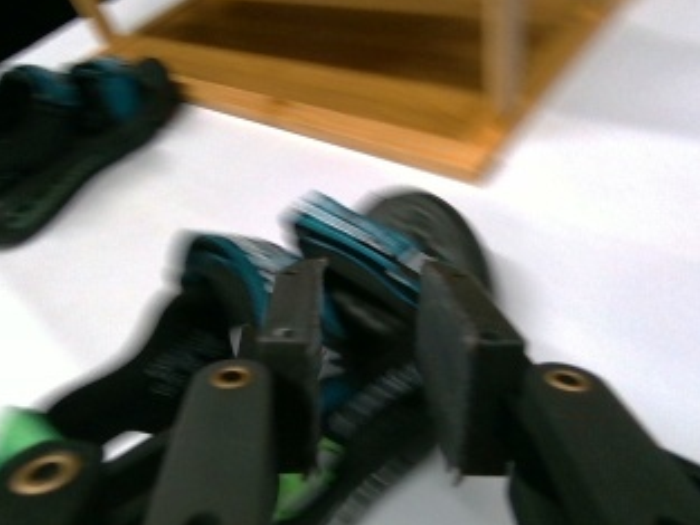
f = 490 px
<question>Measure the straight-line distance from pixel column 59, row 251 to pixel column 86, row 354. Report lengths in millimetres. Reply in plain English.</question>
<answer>Measured in 3D, the distance from pixel column 59, row 251 to pixel column 86, row 354 is 101 millimetres.</answer>
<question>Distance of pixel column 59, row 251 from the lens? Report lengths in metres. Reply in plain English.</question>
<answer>From where the picture was taken, pixel column 59, row 251 is about 0.306 metres away.</answer>
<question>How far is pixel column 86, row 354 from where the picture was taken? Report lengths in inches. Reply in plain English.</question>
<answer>In camera coordinates, pixel column 86, row 354 has a depth of 9.5 inches.</answer>
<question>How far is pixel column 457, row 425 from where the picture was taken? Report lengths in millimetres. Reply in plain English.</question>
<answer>The distance from the camera to pixel column 457, row 425 is 77 millimetres.</answer>
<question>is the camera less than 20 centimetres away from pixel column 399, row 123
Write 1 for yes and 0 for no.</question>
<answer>0</answer>
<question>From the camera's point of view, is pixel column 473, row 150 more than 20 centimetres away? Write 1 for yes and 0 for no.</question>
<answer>1</answer>
